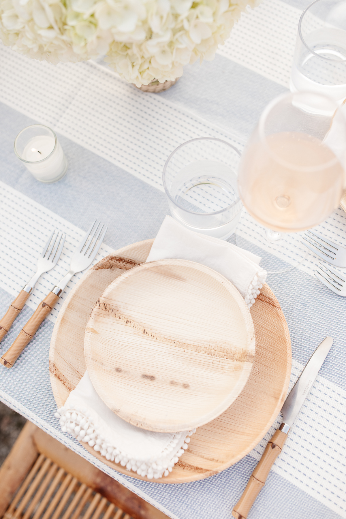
<question>If you measured the white candle with a tape, what would you get along its longest side? I need it in mm. No need to be exact. Just the number.</question>
<answer>73</answer>
<question>Not the length, the width: how wide is the white cloth napkin at (x=92, y=407)? I need it in mm. No need to be exact. Just the number.</question>
<answer>120</answer>
<question>Does the white candle stretch wider than 70mm?</question>
<answer>No</answer>
<question>Of the two, the white candle and the white cloth napkin at (x=92, y=407), which one is farther back?</question>
<answer>white candle</answer>
